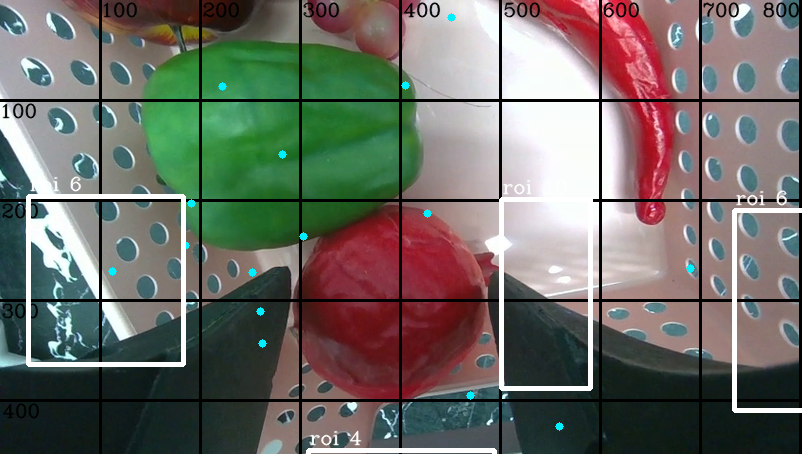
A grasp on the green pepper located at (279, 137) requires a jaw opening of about 8 cm.
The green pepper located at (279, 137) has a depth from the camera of 12 cm.
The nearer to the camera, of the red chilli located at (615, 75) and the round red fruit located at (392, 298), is the round red fruit.
